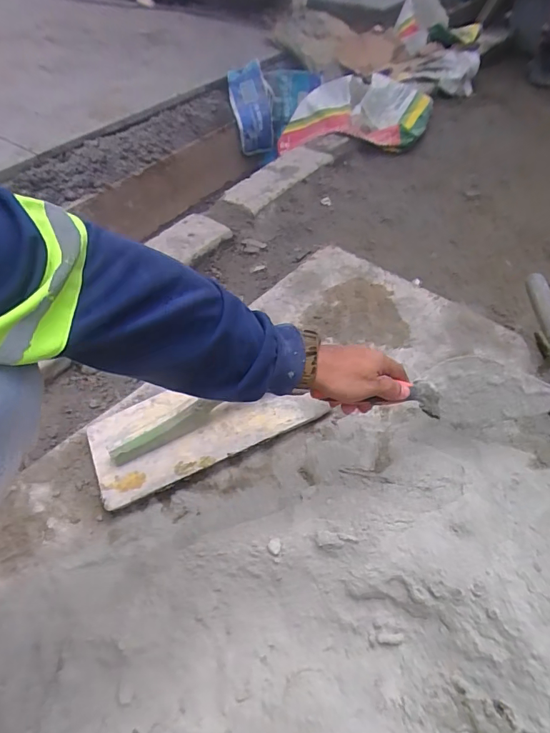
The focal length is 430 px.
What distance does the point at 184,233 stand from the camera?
89.5 centimetres

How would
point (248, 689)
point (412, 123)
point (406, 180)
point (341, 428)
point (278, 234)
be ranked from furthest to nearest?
1. point (412, 123)
2. point (406, 180)
3. point (278, 234)
4. point (341, 428)
5. point (248, 689)

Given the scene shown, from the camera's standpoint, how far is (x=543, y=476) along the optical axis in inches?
21.81

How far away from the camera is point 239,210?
0.948 m

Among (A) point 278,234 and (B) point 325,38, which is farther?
(B) point 325,38

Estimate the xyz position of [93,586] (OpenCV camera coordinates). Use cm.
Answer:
(-20.7, 25.0, 49.2)

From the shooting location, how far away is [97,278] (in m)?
0.280

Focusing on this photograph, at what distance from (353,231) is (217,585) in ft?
2.564

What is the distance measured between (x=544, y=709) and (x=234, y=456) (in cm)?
40.7

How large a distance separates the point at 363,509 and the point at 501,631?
17.1 centimetres

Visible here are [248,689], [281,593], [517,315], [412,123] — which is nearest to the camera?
[248,689]

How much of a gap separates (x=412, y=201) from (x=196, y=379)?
34.43 inches

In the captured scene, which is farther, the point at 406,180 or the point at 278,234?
the point at 406,180

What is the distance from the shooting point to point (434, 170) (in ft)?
3.745

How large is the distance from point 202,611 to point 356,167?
1.081m

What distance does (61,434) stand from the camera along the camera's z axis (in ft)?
2.148

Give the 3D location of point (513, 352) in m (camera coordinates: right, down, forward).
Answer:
(0.383, -0.022, 0.695)

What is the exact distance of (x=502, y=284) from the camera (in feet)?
2.746

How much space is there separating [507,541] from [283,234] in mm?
724

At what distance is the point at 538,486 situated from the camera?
54.4 cm

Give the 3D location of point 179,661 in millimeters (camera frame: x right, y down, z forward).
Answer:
(-96, 299, 437)

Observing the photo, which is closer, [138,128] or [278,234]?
[278,234]

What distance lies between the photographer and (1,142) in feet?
3.434
